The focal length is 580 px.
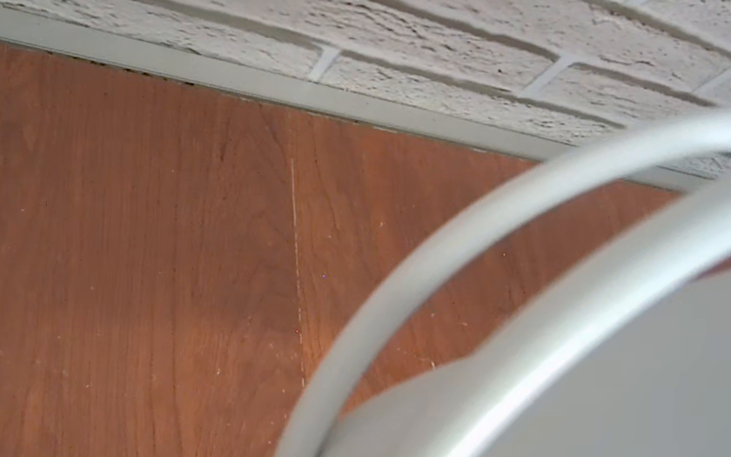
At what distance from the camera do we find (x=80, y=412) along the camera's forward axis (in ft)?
0.868

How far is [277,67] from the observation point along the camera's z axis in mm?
420

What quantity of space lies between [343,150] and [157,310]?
6.69 inches

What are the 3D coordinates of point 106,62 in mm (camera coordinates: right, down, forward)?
(-160, -95, 344)

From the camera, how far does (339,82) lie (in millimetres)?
447

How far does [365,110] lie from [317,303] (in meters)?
0.161

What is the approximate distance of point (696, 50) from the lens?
1.605 ft

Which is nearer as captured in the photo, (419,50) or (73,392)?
(73,392)

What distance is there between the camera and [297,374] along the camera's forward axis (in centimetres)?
33.4

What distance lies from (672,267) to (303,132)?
0.351 metres

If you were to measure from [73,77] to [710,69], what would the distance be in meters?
0.474

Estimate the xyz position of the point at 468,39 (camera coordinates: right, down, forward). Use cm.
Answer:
(6.7, -12.1, 43.3)

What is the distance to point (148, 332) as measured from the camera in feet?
0.968

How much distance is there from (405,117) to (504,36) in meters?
0.086

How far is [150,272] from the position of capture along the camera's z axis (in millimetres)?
307

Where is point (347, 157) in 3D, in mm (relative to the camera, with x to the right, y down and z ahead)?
(-16, -44, 410)

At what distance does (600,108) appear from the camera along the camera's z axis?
21.14 inches

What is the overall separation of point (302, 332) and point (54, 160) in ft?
0.547

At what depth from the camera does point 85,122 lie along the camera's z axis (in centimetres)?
31.5
